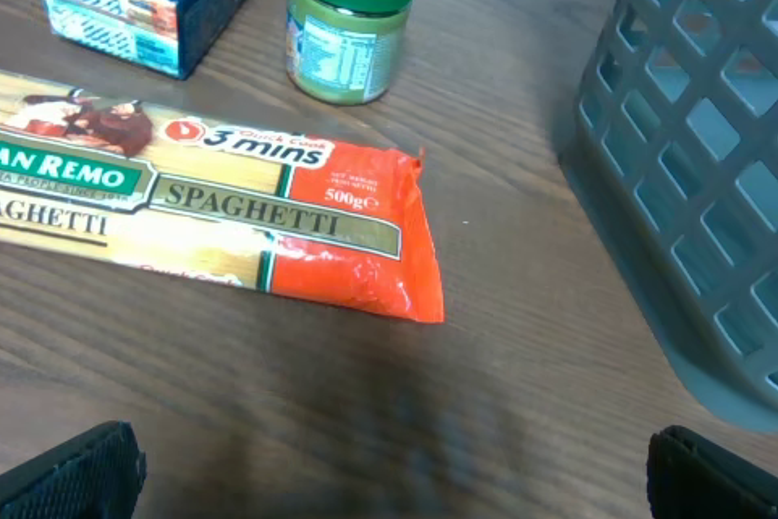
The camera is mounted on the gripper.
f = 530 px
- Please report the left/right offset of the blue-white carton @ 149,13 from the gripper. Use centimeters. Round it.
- Left: 12cm
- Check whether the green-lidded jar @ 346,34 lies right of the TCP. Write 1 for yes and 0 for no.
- 0
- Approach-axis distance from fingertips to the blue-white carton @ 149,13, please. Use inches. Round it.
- 9in
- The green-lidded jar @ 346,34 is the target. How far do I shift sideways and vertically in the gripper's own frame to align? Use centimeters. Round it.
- Left: 2cm, up: 6cm
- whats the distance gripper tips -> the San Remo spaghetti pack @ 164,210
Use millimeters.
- 155mm
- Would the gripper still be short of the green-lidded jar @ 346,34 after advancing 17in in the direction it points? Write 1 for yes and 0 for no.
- 0
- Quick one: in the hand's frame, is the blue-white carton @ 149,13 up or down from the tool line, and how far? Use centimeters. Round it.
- Up: 7cm
